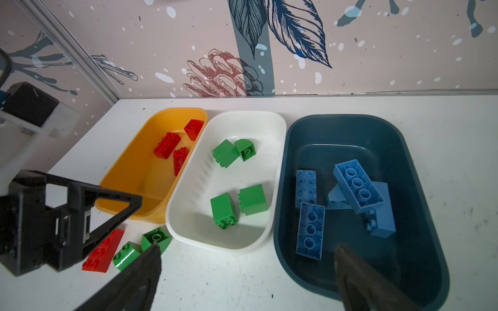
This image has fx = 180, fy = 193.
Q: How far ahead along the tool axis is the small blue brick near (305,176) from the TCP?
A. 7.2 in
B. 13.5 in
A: A
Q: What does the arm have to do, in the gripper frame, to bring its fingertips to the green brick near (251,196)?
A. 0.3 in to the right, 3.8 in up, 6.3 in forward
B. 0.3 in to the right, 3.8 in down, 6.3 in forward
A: B
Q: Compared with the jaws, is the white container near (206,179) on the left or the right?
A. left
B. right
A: A
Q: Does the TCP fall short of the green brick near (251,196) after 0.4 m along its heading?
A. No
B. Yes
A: A
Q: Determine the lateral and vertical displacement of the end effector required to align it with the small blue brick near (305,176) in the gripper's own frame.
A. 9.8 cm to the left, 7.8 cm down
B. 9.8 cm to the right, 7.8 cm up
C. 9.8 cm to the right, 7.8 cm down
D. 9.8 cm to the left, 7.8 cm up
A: C
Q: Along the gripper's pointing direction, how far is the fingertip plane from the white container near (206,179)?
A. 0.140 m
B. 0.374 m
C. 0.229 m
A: C
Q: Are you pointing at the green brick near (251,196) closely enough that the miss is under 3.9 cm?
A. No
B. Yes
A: A
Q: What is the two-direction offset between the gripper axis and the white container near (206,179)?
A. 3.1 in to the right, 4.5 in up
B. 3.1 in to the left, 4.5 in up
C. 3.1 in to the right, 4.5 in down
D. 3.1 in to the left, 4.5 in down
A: D
